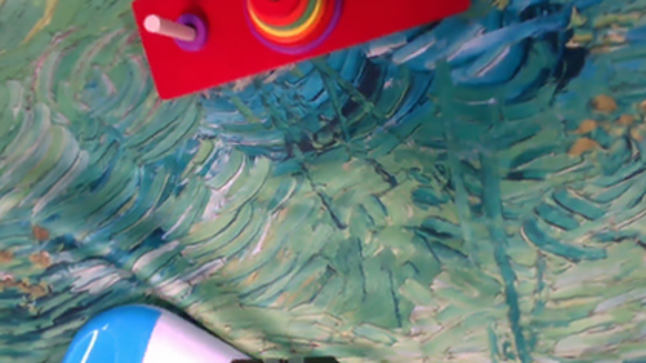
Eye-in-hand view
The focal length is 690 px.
### Say the depth of the point at 168,293.
414 mm

### How far would I have to move to get from the point at 234,211 to the point at 246,85 in a straight line?
75 mm

### How far into the scene is the point at 246,85, counting from the camera?
403 mm

### Quick one: depth of the point at 142,119?
414 mm

### Work out how far the point at 466,179 is from the camera's viewpoint.
391 mm

### What distance is the point at 452,266 from the camera at?
397 mm

### From where this photo was taken, how far away is the point at 234,211?
412 mm

